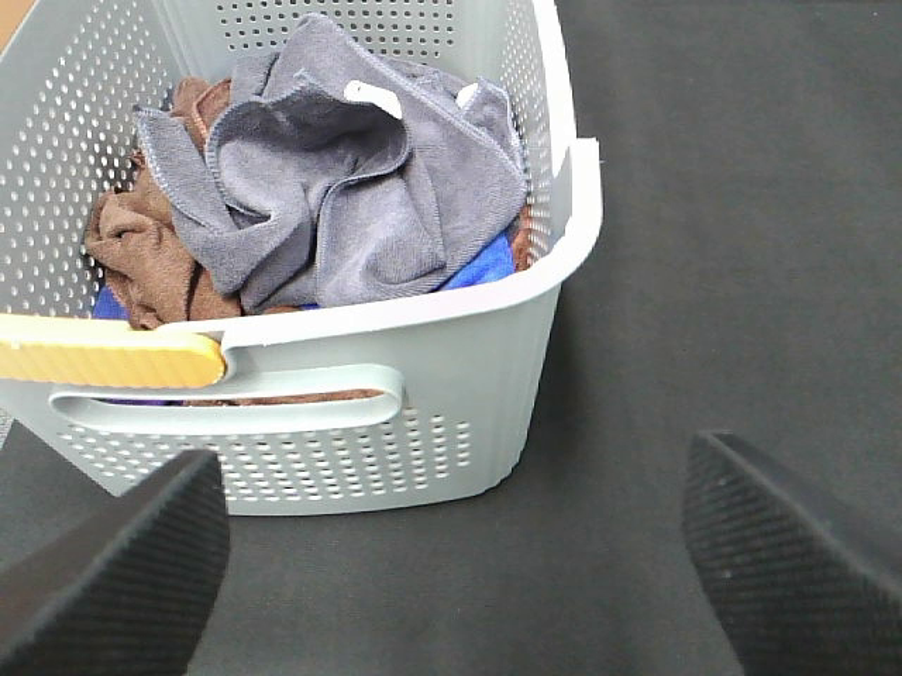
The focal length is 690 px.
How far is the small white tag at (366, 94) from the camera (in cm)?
36.3
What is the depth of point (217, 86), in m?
0.462
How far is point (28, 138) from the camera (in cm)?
34.5
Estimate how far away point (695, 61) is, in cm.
59.8
